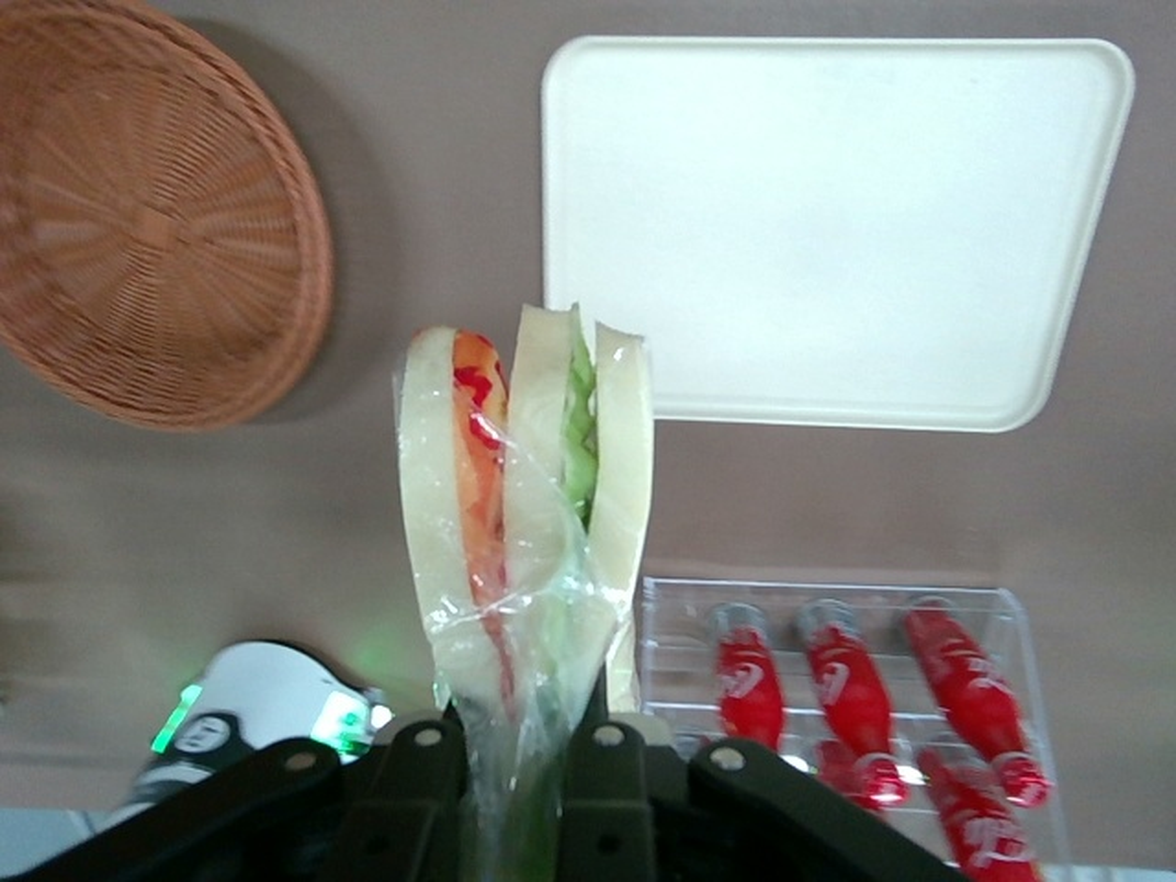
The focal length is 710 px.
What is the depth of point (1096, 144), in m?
0.47
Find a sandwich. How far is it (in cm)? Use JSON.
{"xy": [524, 495], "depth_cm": 14.2}
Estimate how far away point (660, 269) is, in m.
0.53
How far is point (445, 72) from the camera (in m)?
0.49
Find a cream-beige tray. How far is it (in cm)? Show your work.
Location: (835, 225)
Edge pixels: (542, 233), (1091, 236)
Size in pixels = √((1091 - 542)² + (236 - 233)²) = 549 px
Physical size ≈ 38.7 cm
Depth = focal length · physical size / size in pixels = 710 · 38.7 / 549 = 50.0 cm
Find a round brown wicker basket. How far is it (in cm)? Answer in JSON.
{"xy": [151, 212], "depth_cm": 52.6}
